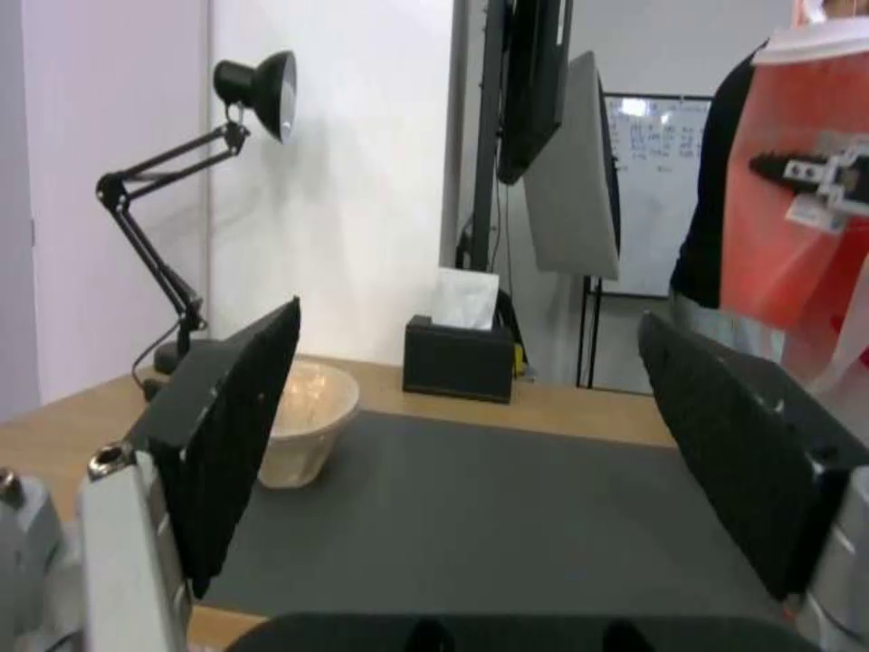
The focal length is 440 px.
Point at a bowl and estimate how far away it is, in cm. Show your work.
Position in the image: (318, 404)
Endpoints: (291, 487), (331, 367)
Apparent size = sqrt((331 - 291)**2 + (487 - 367)**2) = 126 px
Physical size ~ 16.3 cm
Distance = focal length * physical size / apparent size = 440 * 16.3 / 126 = 56.9 cm
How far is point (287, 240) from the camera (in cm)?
98.8
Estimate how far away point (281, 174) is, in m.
0.977
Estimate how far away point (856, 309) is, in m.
0.394
